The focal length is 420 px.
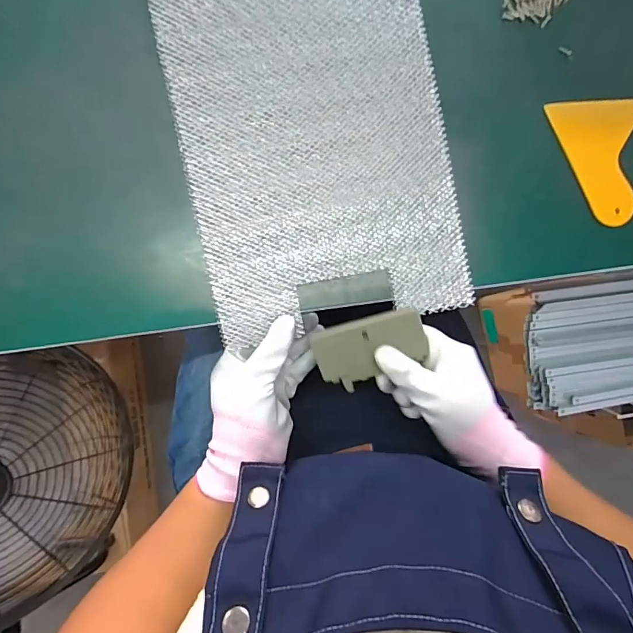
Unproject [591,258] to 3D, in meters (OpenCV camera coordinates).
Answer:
(0.267, -0.056, 0.405)

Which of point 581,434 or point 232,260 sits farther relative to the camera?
point 581,434

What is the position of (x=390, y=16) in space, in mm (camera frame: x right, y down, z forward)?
(58, -232, 336)

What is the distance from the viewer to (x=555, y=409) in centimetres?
51.1

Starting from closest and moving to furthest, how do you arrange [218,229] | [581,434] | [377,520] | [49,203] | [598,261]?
[377,520]
[218,229]
[598,261]
[49,203]
[581,434]

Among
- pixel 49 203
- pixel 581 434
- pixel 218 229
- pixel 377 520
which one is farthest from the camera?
pixel 581 434

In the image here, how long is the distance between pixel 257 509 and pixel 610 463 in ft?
3.747

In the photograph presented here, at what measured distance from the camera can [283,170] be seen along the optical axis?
1.096 ft

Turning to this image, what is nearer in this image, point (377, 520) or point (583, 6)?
point (377, 520)

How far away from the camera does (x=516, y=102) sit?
0.371m

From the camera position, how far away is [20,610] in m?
0.643

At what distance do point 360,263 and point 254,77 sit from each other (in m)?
0.163

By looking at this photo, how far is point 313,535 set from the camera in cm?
24.6

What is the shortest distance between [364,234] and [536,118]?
193 mm

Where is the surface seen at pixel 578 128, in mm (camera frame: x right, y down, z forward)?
(213, -152, 343)

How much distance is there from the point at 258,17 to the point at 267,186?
12.6 centimetres

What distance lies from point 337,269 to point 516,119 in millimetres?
215

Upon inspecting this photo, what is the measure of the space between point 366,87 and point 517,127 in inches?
5.73

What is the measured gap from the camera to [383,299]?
33.9 centimetres

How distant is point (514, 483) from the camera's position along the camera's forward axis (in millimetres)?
252

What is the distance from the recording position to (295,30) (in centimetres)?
33.5

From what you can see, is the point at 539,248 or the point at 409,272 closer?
the point at 409,272

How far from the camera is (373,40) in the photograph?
1.107 feet
